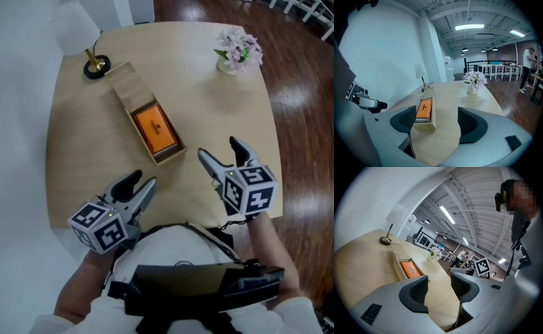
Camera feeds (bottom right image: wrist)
(1) Point (468, 224) or the pack at (409, 269), which one's closer?
Solution: the pack at (409, 269)
(2) camera to point (460, 237) distance pls
Solution: 15ft
(3) What's the depth to point (449, 237)?
Solution: 17ft
